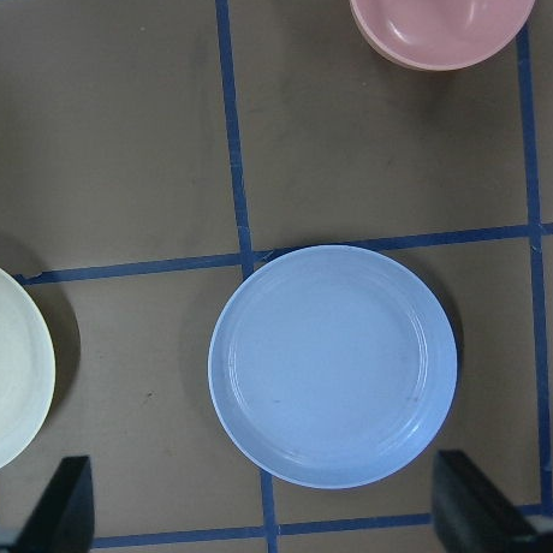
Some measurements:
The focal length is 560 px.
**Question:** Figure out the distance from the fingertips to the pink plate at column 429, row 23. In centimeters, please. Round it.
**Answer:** 41

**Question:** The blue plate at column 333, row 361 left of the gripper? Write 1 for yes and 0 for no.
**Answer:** 0

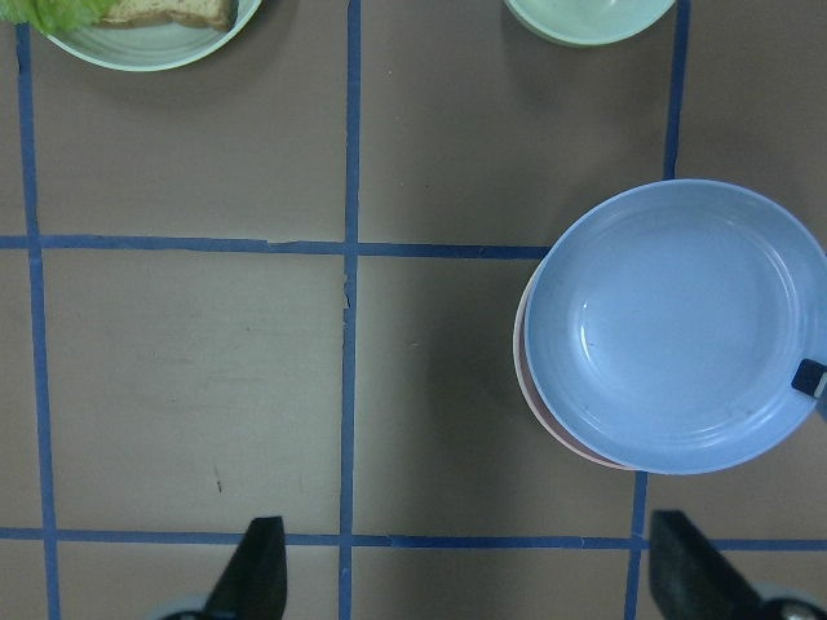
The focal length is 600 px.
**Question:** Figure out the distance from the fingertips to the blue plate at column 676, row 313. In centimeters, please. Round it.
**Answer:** 37

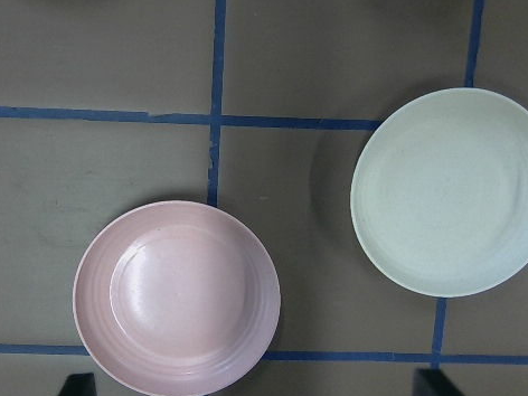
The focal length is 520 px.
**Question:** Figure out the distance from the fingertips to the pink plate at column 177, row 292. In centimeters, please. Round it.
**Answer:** 37

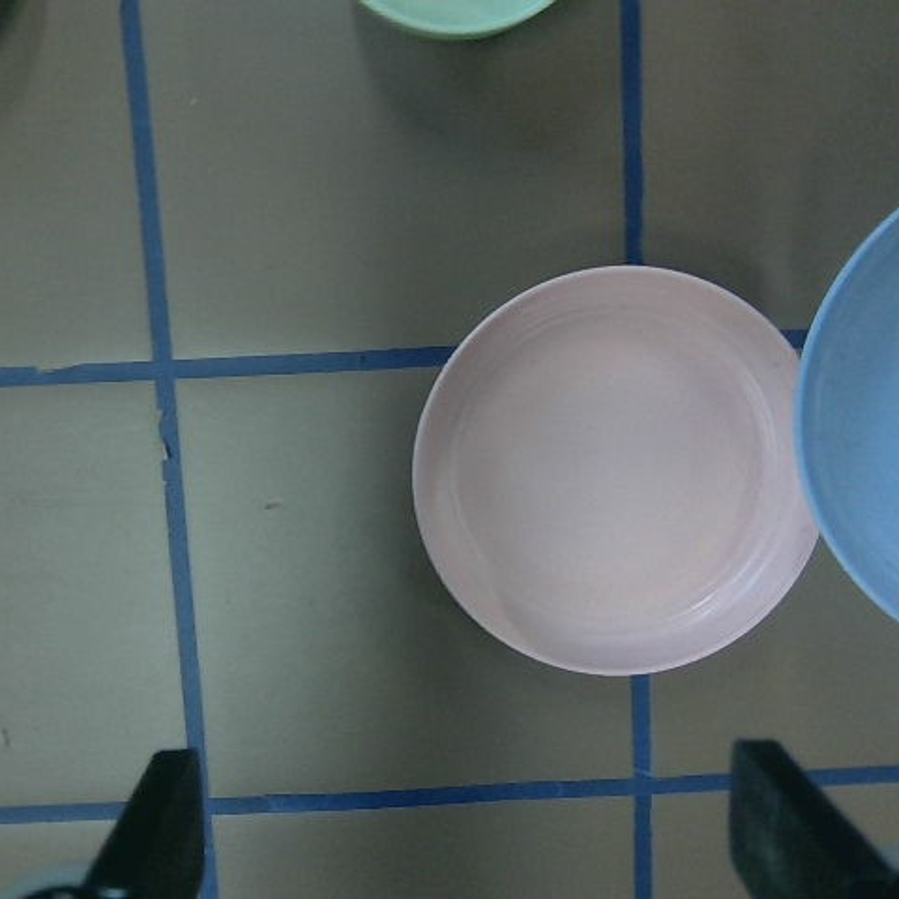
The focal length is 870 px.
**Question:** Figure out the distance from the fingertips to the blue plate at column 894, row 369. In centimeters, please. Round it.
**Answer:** 34

